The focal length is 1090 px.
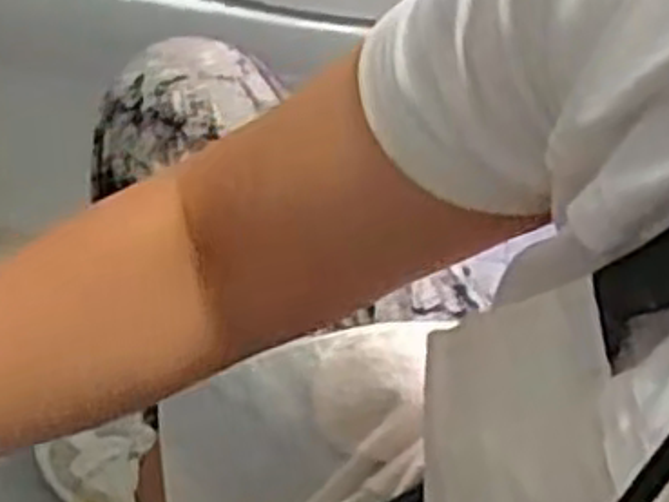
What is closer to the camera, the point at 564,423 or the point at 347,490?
the point at 564,423

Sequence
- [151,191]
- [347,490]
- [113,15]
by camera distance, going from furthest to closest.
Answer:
[113,15], [347,490], [151,191]

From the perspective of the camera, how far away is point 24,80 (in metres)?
0.906

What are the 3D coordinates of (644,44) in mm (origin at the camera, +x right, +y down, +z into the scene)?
(71, -48, 261)

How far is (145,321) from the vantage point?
1.313 feet

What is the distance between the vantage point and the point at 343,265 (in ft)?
1.302

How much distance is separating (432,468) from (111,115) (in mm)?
348

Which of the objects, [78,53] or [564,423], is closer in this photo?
[564,423]

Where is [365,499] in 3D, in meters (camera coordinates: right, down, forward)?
(0.013, 0.120, 0.554)

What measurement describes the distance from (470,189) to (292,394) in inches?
10.57

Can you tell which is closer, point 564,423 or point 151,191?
point 564,423

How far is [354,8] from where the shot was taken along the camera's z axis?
32.63 inches

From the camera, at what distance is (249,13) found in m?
0.824

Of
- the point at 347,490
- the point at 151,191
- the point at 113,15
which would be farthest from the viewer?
the point at 113,15

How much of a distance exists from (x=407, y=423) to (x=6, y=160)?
582mm

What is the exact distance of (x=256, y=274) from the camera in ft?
1.299

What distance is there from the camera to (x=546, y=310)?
0.316 metres

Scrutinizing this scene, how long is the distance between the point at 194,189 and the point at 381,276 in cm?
7.4

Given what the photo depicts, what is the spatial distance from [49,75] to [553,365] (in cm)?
68.5

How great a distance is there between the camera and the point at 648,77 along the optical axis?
0.262 meters

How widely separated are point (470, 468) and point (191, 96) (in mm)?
332

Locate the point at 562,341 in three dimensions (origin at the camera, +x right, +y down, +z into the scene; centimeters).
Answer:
(6.0, 2.3, 30.5)

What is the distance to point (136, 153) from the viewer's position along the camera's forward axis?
0.613 metres
